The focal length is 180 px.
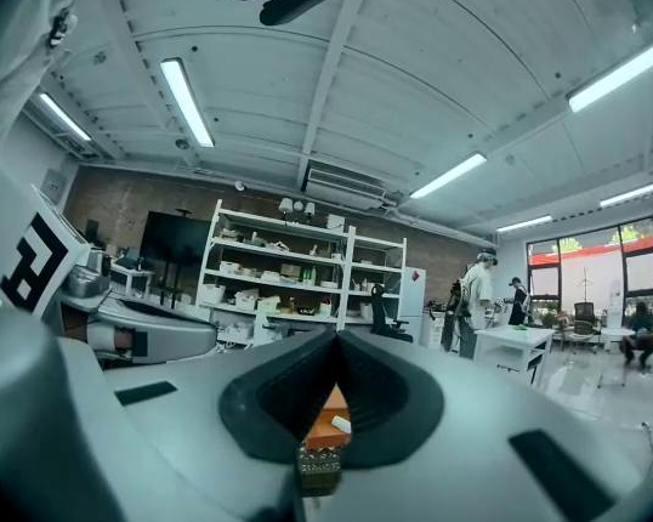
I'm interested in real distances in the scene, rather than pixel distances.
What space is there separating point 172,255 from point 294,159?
2.449 meters

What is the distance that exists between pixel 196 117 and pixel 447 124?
2694 millimetres

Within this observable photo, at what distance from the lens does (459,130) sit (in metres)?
1.436

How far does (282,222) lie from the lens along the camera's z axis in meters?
2.535

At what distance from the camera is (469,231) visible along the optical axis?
4073 millimetres

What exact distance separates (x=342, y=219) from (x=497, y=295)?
186.35 inches

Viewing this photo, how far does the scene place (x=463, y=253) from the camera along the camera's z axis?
4071 mm

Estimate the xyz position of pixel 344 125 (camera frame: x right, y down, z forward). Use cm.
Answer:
(19.3, -157.2, 179.6)

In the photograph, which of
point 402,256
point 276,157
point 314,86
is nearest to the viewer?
point 314,86

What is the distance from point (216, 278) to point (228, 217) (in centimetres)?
102.3

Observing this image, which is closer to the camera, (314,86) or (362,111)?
(314,86)

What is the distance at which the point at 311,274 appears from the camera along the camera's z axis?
9.338 ft

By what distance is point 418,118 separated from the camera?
146.3 cm

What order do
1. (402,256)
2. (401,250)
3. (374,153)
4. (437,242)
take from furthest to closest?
(437,242)
(401,250)
(402,256)
(374,153)

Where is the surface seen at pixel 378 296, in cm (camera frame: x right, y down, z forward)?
(72.3, 51.3, 251.8)

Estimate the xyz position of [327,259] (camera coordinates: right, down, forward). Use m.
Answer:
(0.008, -0.025, 2.673)

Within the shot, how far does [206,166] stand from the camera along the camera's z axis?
118.81 inches

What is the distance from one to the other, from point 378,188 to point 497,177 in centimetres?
192.2

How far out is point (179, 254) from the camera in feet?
8.045

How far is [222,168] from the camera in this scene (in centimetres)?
305.6

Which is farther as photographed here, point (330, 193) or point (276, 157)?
point (330, 193)

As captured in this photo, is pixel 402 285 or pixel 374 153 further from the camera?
pixel 402 285

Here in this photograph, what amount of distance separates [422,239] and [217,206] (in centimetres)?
404.6
